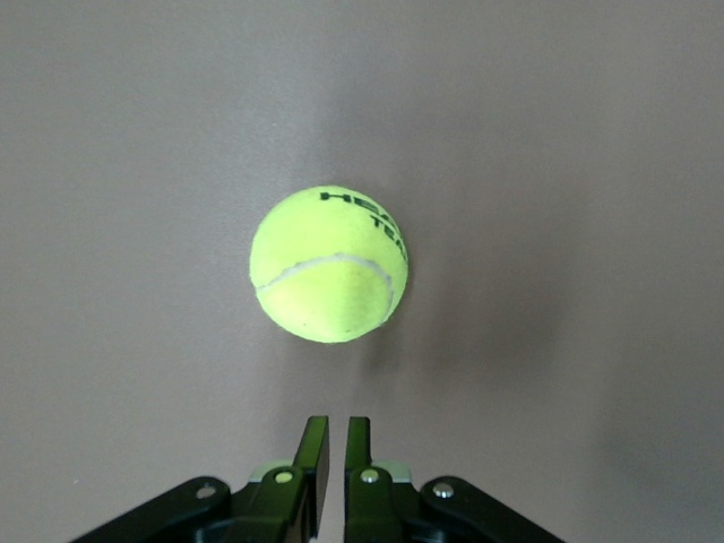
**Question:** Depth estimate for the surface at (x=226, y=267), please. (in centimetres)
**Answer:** 21.3cm

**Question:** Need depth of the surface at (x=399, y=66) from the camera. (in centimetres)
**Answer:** 20.4cm

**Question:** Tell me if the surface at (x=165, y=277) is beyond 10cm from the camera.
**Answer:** yes

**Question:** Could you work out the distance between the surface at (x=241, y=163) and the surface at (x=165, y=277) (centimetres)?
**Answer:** 6.7cm

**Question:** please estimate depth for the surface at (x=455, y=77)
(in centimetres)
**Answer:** 20.5cm

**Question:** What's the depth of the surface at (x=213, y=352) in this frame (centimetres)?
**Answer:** 21.8cm

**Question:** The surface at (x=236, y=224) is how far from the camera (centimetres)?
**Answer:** 21.1cm

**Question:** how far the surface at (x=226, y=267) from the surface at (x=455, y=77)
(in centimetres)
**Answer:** 14.2cm

